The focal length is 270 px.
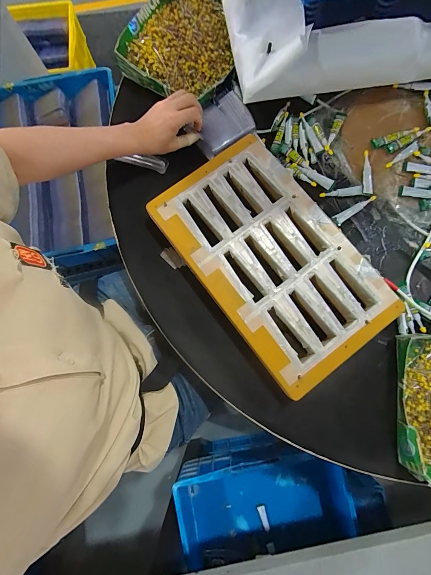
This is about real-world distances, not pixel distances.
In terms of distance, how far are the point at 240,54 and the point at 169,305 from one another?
452mm

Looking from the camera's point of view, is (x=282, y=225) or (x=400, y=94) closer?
(x=282, y=225)

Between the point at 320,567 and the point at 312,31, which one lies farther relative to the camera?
the point at 312,31

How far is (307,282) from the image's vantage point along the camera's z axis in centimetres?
42.8

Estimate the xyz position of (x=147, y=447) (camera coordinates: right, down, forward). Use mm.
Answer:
(-104, 244, 415)

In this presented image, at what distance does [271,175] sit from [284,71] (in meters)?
0.162

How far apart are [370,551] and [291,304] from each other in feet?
1.224

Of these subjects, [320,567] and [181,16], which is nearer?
[320,567]

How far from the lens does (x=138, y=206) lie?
0.491m

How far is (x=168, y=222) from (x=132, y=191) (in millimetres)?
121

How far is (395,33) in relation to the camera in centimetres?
46.0

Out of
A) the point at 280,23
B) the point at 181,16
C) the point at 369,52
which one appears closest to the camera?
the point at 280,23

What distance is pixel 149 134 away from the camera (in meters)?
0.444

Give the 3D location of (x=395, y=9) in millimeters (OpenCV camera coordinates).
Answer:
(285, -440, 433)

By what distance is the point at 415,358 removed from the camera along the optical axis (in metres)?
0.439

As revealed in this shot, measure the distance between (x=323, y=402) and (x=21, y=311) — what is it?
43.3 centimetres

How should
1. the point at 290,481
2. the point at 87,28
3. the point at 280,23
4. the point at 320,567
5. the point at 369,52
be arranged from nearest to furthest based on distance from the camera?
the point at 320,567
the point at 280,23
the point at 369,52
the point at 290,481
the point at 87,28

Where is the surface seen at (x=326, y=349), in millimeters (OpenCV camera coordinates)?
(166, 93, 407)

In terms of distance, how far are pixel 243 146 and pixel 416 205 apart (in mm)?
329

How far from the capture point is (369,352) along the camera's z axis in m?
0.449

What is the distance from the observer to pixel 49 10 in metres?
1.297

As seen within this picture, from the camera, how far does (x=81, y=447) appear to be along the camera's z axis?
0.667ft

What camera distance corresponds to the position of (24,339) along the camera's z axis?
0.628ft
